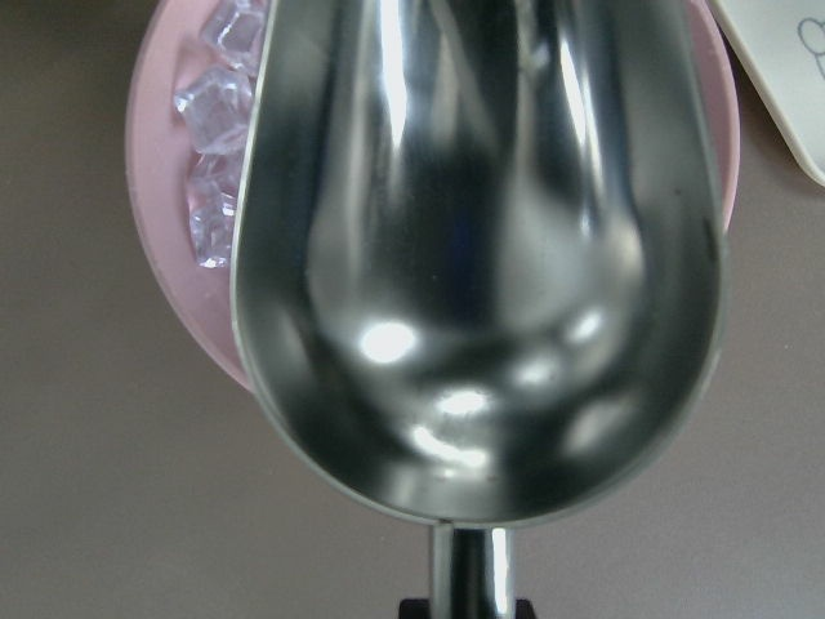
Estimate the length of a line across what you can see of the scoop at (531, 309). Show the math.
Physical size ~ 10.9 cm
Opposite edges: (233, 309), (719, 309)
Size in pixels = 719 - 233 = 486 px
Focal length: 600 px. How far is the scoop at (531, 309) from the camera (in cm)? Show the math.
Depth = focal length * physical size / size in pixels = 600 * 10.9 / 486 = 13.5 cm
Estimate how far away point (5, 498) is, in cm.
29.4
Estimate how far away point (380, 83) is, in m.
0.137
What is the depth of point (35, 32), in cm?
28.2
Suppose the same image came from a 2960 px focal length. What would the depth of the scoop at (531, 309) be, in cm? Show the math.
Depth = focal length * physical size / size in pixels = 2960 * 10.9 / 486 = 66.4 cm
